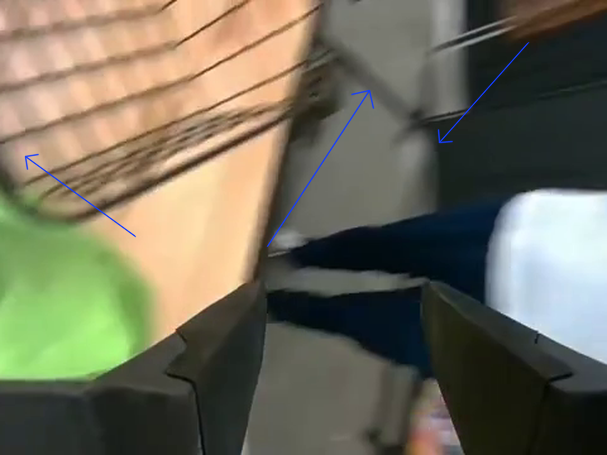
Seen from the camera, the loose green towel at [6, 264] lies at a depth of 255 millimeters.
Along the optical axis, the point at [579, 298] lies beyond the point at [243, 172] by 63 millimeters.
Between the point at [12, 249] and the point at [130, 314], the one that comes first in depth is the point at [12, 249].
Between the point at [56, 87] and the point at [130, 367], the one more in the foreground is the point at [130, 367].
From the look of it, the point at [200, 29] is 364 millimeters from the camera.
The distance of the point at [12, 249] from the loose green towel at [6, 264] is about 10 millimeters.
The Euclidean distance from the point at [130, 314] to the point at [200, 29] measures 249 millimeters.
